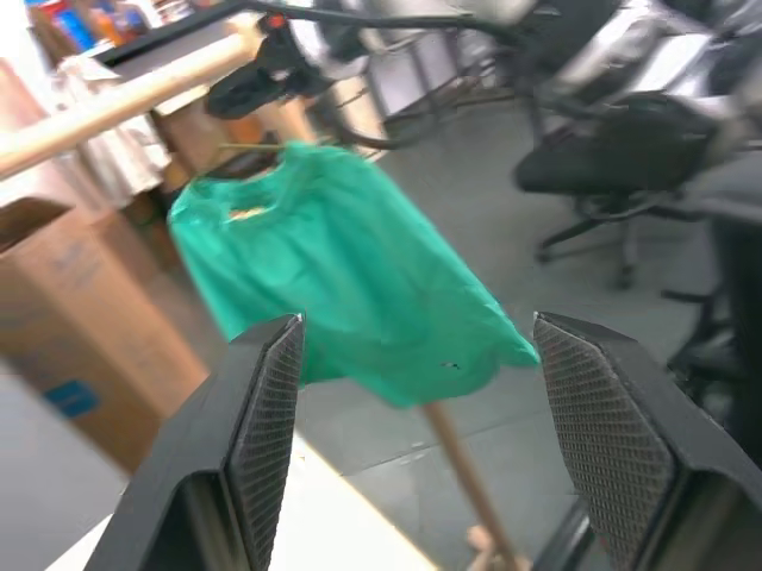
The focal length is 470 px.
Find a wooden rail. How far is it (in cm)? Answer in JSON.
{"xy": [108, 101], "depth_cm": 45.1}
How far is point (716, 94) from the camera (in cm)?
24.3
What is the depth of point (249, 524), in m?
0.07
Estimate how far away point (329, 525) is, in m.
0.36
